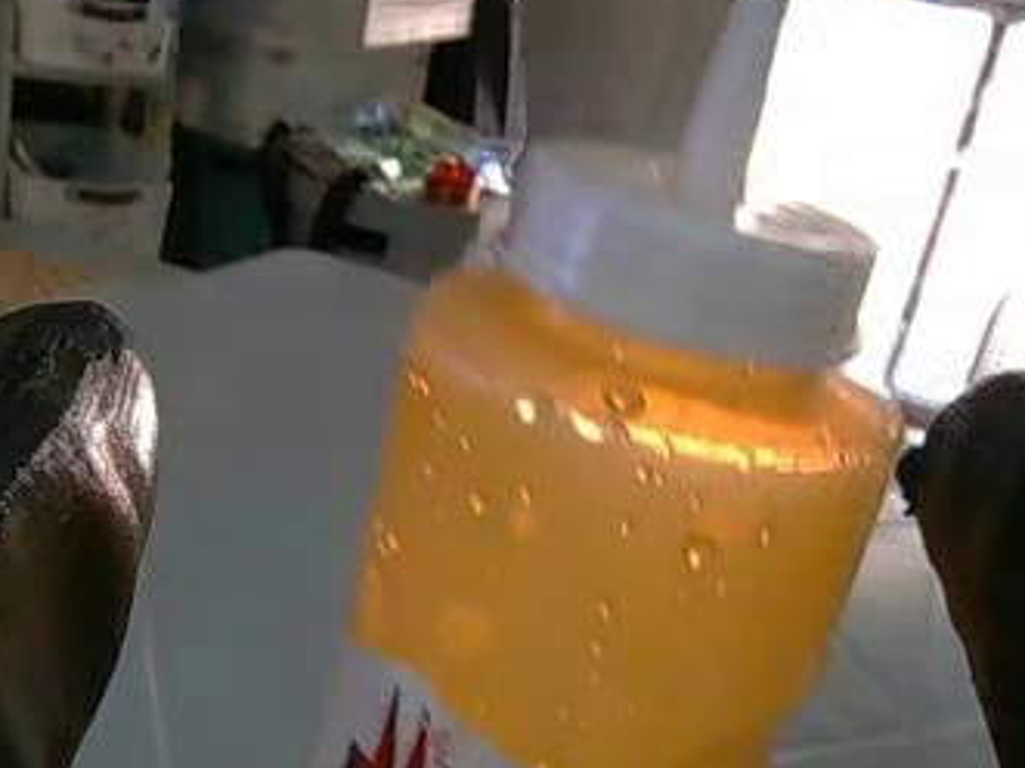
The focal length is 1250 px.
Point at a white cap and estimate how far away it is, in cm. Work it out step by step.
Pixel: (750, 283)
Edges: (519, 200), (855, 317)
Apparent span = sqrt((855 - 519)**2 + (317 - 200)**2) = 356 px
True span ~ 3.5 cm
Depth = focal length * true span / apparent span = 1250 * 3.5 / 356 = 12.3 cm
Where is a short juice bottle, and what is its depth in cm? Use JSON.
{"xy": [633, 475], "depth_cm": 11.5}
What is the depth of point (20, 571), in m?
0.071
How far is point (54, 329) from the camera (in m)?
0.096
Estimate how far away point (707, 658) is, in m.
0.122
